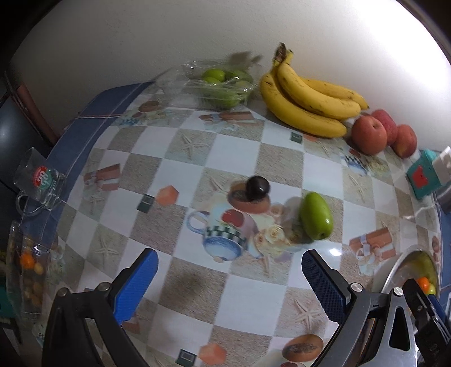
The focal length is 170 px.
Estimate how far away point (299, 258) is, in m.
0.179
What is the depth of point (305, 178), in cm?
21.9
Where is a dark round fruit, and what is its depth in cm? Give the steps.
Position in the image: (257, 185)
Opposite edges: (245, 188), (269, 188)
Apparent span = 269 − 245 = 24 px
Real span ≈ 2.8 cm
Distance from the camera = focal length × real span / apparent span = 170 × 2.8 / 24 = 19.8 cm
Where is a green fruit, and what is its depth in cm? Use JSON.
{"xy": [315, 214], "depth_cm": 16.7}
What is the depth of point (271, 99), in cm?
24.4
